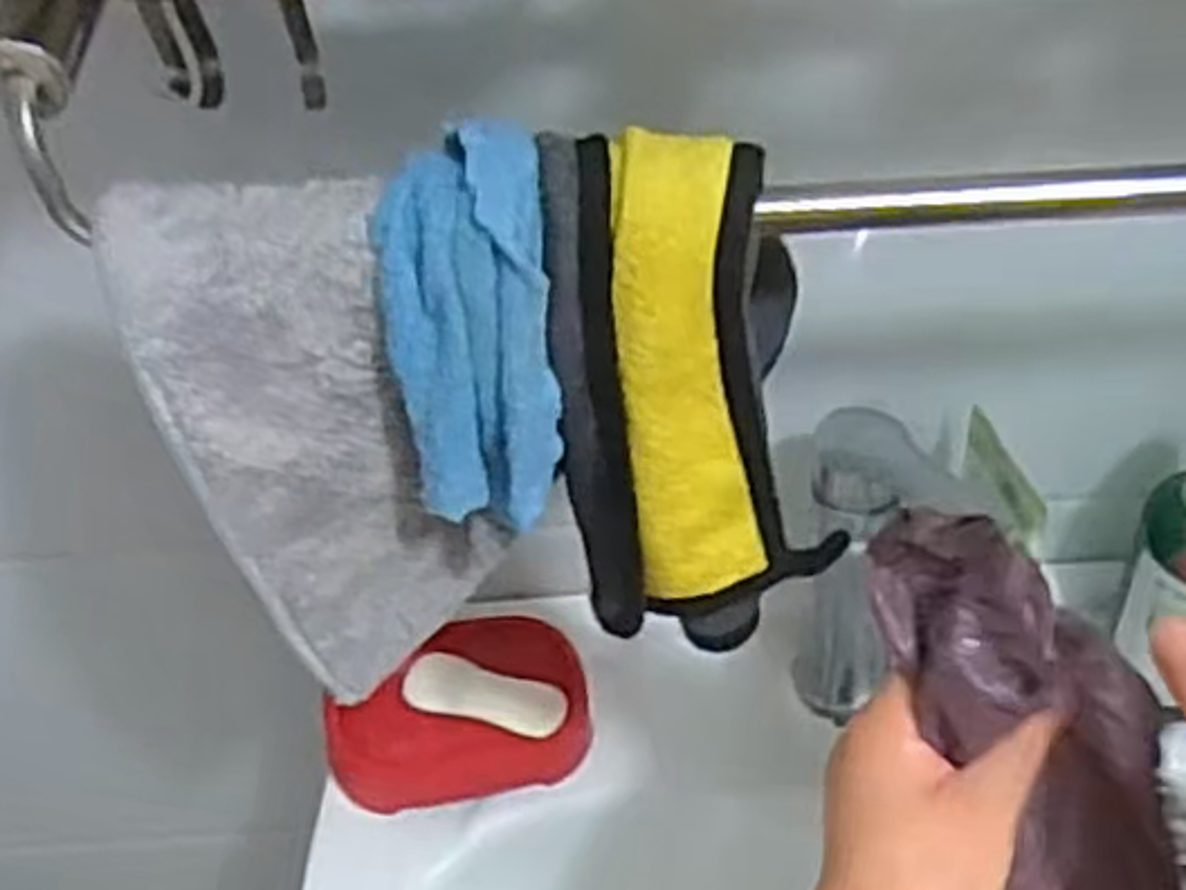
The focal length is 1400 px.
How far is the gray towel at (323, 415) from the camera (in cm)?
46.3
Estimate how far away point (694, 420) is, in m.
0.430
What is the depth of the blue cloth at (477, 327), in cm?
42.5
